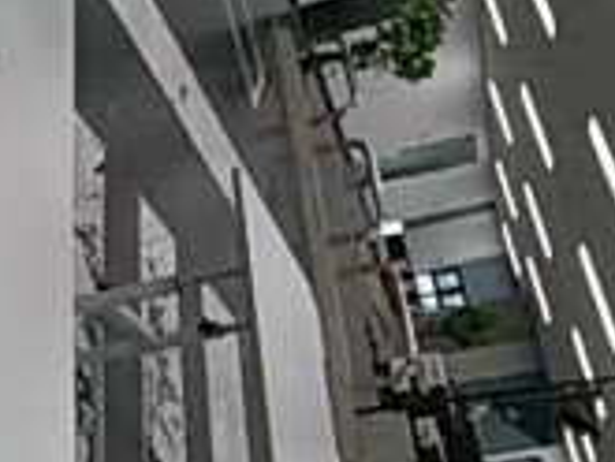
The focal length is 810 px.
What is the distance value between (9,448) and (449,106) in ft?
37.03

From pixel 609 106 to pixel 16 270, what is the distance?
279.49 inches

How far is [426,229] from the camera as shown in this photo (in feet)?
42.61

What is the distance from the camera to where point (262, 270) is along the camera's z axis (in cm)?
145.2

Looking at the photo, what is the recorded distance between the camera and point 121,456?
2446 mm

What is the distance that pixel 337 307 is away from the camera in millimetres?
7384

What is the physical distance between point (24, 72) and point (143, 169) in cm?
270.9

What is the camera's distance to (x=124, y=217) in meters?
2.95

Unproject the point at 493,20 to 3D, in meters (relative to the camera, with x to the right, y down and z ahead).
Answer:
(2.256, -2.632, 10.603)

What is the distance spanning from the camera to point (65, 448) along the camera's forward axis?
56.7 centimetres

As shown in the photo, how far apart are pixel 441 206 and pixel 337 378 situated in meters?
6.26

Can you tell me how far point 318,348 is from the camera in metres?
1.85

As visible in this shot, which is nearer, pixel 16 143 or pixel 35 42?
pixel 16 143

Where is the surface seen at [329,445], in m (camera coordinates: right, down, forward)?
(0.038, 0.437, 1.688)

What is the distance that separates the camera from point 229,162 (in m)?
4.99

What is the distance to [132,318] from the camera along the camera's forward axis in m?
1.72

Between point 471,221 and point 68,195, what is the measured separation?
12507 millimetres

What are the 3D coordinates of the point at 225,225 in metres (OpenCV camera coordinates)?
(-0.467, -0.031, 4.493)

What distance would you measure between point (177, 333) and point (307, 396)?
41.4cm
